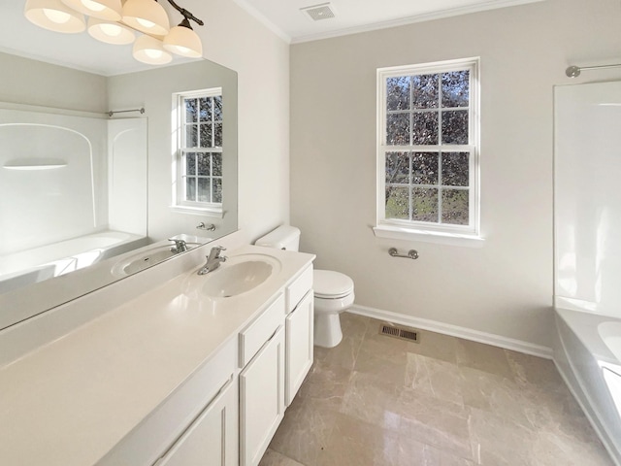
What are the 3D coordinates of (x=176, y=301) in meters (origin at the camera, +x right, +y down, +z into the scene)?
(-0.56, 0.29, 1.23)

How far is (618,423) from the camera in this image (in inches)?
53.7

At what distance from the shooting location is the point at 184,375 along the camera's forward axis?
796 millimetres

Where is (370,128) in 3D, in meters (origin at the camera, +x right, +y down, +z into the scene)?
(0.50, -0.88, 2.48)

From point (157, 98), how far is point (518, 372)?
8.89 feet

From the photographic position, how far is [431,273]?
245cm

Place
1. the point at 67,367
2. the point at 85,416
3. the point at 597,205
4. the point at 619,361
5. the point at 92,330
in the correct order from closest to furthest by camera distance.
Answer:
the point at 85,416, the point at 67,367, the point at 92,330, the point at 619,361, the point at 597,205

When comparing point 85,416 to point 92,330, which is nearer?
point 85,416

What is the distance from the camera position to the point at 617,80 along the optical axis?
181 centimetres

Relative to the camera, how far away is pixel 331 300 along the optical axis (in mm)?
2094

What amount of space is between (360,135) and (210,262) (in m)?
1.67

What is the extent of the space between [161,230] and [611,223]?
2.71 meters

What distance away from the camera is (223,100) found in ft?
5.89

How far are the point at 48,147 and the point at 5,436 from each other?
0.81 metres

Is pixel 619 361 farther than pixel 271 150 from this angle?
No

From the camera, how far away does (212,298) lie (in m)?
1.25

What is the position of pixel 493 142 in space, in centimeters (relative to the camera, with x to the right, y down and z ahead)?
(132, -65, 212)

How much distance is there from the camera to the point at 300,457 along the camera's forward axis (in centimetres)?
142

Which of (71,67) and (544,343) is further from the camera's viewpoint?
(544,343)

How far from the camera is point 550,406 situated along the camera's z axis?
170cm

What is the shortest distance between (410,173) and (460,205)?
47 cm

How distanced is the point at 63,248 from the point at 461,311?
8.37 ft

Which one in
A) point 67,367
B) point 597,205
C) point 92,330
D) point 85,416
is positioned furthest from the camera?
point 597,205
